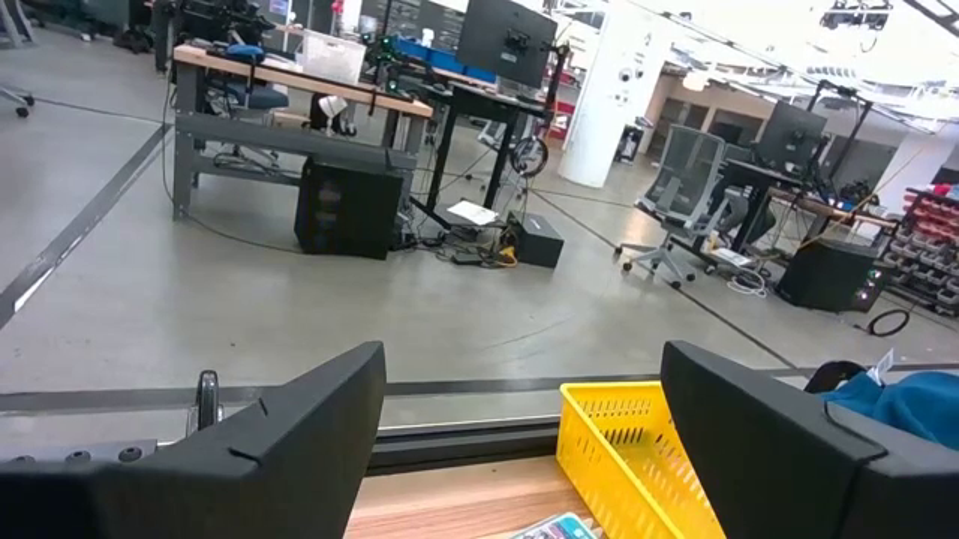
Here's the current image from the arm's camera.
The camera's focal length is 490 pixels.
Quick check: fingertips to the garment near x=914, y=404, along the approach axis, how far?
23.2 cm
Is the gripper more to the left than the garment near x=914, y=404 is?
Yes
